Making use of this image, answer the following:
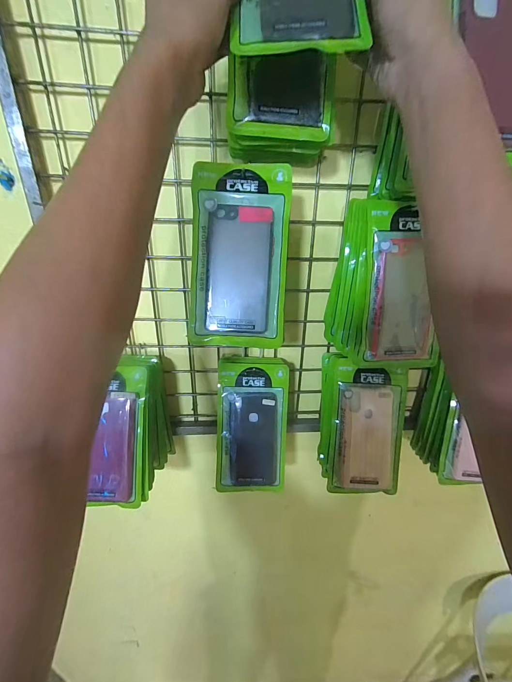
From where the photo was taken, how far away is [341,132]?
1.347 ft

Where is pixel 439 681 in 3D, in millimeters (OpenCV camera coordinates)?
(670, 1247, 1067)

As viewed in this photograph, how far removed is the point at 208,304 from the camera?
13.28 inches

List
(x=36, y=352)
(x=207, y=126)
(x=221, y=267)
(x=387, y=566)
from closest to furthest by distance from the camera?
(x=36, y=352)
(x=221, y=267)
(x=207, y=126)
(x=387, y=566)

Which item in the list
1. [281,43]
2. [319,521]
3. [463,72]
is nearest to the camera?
[463,72]

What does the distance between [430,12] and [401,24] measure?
0.062ft

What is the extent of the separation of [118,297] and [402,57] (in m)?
0.277

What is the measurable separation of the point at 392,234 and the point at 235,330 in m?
0.219

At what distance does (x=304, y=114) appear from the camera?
1.033ft

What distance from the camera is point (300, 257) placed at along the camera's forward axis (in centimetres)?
46.5

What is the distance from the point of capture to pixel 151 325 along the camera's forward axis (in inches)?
20.20

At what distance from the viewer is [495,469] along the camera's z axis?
189 mm

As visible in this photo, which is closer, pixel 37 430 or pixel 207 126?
pixel 37 430

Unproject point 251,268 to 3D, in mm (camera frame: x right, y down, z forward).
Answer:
(-5, -83, 334)

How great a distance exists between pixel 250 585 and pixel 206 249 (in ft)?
3.010

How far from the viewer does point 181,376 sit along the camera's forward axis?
54.7cm

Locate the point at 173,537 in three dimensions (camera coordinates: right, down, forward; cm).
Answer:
(-20.0, 47.3, 70.4)

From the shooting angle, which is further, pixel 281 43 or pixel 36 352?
pixel 281 43

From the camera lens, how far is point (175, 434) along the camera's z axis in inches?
22.28

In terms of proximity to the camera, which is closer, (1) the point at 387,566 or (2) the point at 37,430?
(2) the point at 37,430

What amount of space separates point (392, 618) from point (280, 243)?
1577mm

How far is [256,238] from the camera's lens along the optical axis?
33.3cm

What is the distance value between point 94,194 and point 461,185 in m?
0.240
